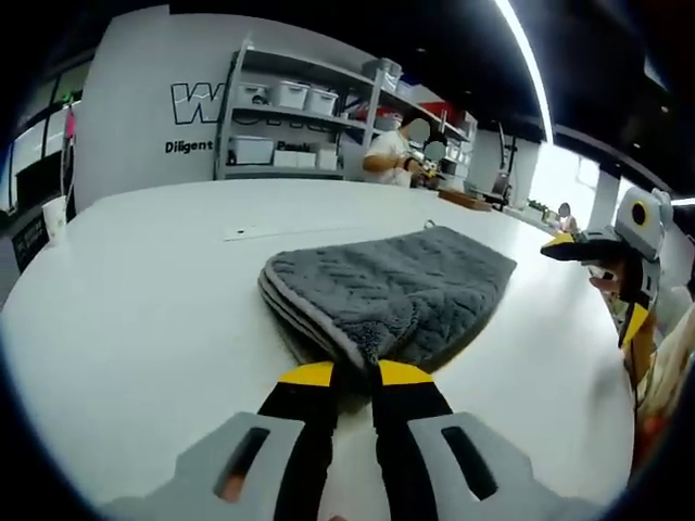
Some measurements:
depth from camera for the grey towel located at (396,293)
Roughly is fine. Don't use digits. Eighteen centimetres.
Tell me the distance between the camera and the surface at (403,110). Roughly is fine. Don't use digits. Two hundred eighty-six centimetres.
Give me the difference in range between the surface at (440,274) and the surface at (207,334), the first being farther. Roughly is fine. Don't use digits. Nine centimetres.
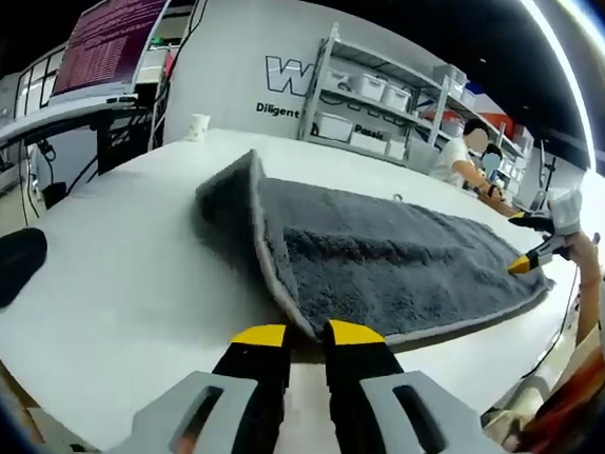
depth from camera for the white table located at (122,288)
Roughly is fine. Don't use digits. Twelve centimetres.
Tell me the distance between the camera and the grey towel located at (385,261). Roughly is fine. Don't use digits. Twenty-one centimetres.
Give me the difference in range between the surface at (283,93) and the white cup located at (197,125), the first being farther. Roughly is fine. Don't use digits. One hundred seventy-nine centimetres.
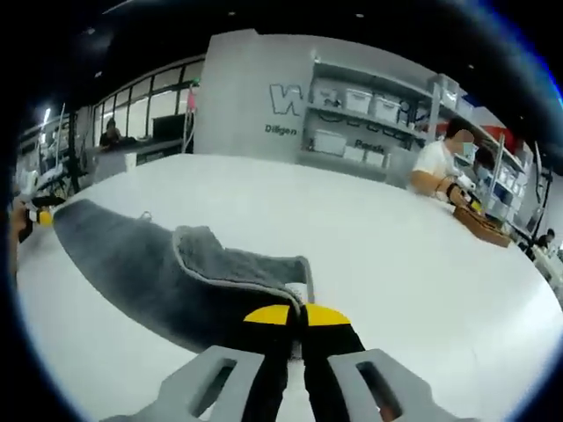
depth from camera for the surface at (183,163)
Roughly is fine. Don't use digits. Eighty centimetres.
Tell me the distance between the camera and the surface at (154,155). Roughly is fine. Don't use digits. One hundred eighty-eight centimetres.
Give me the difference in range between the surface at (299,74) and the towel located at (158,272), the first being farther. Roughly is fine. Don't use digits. One hundred eighty-five centimetres.
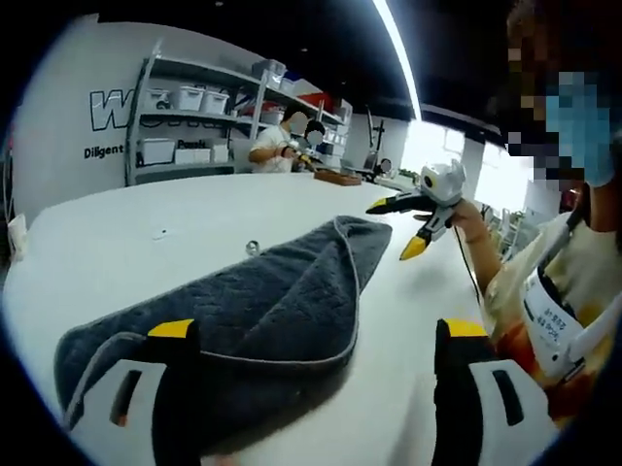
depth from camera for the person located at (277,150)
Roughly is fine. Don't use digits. One hundred forty-five centimetres.
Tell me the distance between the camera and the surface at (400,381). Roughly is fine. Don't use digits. Fifteen centimetres.
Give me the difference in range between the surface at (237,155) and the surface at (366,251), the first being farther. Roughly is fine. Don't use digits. One hundred twenty-two centimetres.
